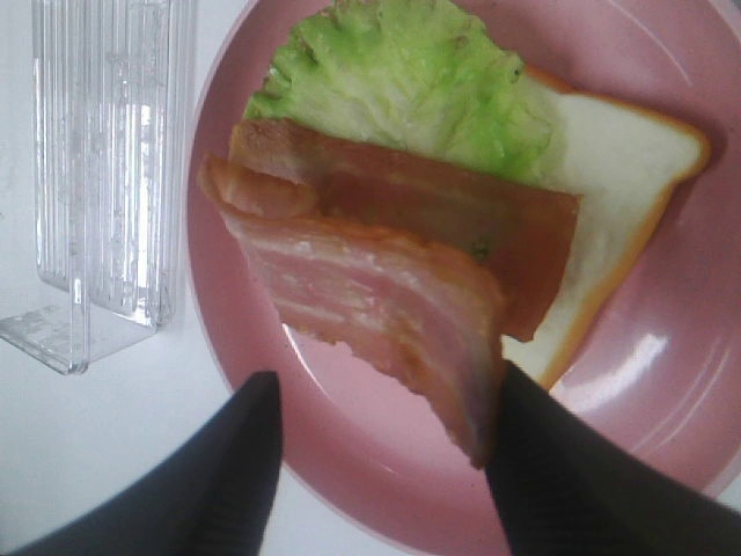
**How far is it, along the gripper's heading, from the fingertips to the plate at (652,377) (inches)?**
1.7

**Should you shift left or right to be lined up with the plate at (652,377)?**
right

